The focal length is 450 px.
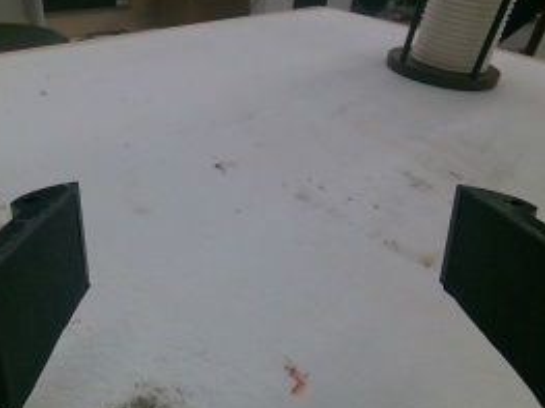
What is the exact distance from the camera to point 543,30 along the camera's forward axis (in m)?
2.608

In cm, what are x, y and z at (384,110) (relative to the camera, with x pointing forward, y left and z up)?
(36.5, -8.7, 7.3)

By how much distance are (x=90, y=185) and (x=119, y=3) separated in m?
2.658

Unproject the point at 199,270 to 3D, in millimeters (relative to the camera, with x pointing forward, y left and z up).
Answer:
(184, 30, -27)

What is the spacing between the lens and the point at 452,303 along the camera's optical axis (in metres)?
0.191

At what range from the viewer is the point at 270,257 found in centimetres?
19.8

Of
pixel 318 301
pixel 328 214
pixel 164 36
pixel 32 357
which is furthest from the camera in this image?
pixel 164 36

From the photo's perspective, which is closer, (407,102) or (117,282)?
(117,282)

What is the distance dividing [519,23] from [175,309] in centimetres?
294.2

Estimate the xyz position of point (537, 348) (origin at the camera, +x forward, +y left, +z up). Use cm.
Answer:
(7.9, -4.3, -2.4)

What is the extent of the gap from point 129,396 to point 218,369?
30mm

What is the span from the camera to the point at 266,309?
0.566 ft

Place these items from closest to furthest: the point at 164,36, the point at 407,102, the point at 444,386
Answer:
1. the point at 444,386
2. the point at 407,102
3. the point at 164,36

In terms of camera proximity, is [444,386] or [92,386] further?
[444,386]

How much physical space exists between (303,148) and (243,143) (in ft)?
0.126

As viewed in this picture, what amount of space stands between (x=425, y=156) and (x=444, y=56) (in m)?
0.181

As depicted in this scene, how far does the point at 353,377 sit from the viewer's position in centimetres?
15.4

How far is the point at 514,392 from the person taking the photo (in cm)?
16.1

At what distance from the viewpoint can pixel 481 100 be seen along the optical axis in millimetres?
420

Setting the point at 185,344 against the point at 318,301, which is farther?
the point at 318,301

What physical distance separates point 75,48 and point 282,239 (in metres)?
0.308

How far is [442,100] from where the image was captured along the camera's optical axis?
0.406m

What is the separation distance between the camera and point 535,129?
1.242 ft
